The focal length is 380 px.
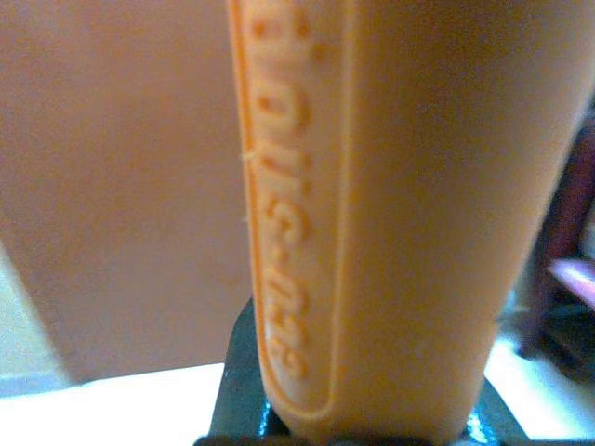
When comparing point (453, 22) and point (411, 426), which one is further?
point (411, 426)

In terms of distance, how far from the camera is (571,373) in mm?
913

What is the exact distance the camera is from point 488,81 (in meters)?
0.041

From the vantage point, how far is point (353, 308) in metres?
0.056

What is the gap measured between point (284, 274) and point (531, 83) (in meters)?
0.041

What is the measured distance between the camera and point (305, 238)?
0.056 metres

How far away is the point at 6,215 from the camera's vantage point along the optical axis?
80.4 cm

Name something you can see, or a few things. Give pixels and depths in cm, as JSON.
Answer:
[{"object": "grip", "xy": [390, 214], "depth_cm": 4.9}]

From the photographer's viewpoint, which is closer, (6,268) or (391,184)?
(391,184)

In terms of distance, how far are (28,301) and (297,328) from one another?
3.568 feet

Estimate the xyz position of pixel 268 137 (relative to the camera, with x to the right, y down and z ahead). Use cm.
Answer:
(-0.5, -1.2, 5.3)

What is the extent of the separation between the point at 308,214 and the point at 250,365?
0.122ft

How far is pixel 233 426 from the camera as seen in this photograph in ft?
0.209

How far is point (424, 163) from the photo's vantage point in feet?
0.148

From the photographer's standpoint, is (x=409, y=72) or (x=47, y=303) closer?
(x=409, y=72)

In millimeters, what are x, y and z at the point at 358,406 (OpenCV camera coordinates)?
(10, 31, 62)

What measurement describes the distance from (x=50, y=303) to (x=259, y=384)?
3.431ft

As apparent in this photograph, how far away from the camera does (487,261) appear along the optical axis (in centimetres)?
5.1
